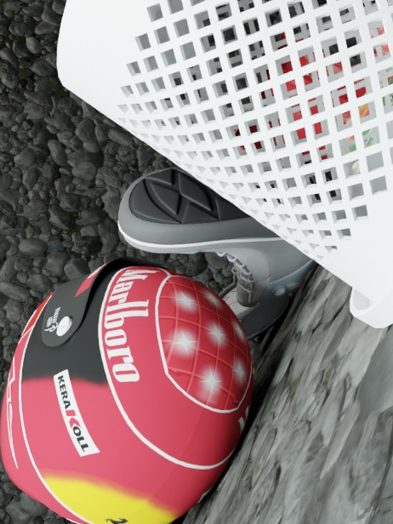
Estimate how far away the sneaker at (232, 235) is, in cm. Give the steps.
Edges: (128, 187), (292, 292)
Actual size parallel to the image plane ≈ 19.0 cm
Size in the image = sqrt((292 - 128)^2 + (292 - 187)^2) = 195 px
Focal length ≈ 780 px
Distance from the camera = focal length * actual size / size in the image = 780 * 19.0 / 195 = 76.0 cm
